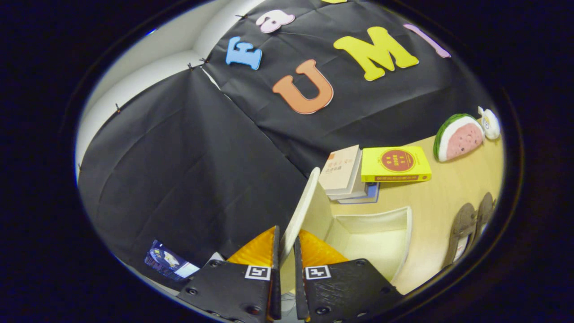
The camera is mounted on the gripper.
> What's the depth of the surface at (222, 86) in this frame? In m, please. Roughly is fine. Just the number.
0.94
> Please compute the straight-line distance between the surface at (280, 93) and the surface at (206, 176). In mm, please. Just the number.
760
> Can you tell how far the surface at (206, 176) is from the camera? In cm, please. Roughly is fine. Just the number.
77
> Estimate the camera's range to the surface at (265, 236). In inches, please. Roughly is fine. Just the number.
4
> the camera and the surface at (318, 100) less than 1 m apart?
Yes.
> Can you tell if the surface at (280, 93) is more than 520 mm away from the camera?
Yes.
